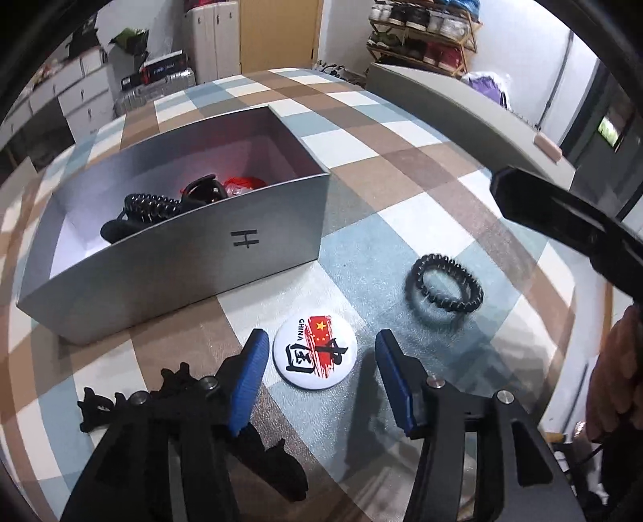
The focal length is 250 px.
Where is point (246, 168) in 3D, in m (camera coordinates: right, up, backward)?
(-0.059, 0.083, -0.175)

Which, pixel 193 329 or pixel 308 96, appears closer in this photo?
pixel 193 329

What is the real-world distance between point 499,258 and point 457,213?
55mm

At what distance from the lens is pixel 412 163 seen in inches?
8.93

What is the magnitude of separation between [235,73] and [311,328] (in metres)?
1.72

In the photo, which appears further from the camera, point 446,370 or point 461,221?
point 461,221

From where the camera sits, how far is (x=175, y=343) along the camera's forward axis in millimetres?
117

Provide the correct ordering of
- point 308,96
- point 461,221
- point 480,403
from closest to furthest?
1. point 480,403
2. point 461,221
3. point 308,96

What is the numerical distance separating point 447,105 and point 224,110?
331 mm

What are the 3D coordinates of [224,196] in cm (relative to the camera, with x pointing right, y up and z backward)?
(-5.1, 4.1, -11.8)

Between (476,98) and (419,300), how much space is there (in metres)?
0.52

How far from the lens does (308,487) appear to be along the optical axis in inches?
3.33

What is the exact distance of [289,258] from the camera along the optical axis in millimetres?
140

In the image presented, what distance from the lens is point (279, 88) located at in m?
0.32

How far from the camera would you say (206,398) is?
2.67 inches

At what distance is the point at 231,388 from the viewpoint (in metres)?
0.07

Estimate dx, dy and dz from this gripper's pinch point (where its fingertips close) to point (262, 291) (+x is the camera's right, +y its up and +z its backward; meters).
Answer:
(-0.034, 0.025, -0.008)

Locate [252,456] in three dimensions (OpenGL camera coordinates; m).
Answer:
(-0.033, -0.086, -0.091)

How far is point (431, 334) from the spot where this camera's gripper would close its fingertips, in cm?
6.5

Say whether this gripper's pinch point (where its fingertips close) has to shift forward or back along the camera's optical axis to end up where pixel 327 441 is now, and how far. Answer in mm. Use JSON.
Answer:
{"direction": "back", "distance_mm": 30}

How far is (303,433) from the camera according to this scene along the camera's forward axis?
0.10 m

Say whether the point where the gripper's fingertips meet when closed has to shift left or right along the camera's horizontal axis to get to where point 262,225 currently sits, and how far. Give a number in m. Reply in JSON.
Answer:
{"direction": "left", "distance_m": 0.027}

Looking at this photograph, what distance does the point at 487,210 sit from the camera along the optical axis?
0.20 metres

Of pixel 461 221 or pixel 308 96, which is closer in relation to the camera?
pixel 461 221

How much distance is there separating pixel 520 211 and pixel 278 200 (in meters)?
0.09

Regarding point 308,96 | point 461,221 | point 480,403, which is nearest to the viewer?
point 480,403

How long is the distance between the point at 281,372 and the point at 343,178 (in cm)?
15.9
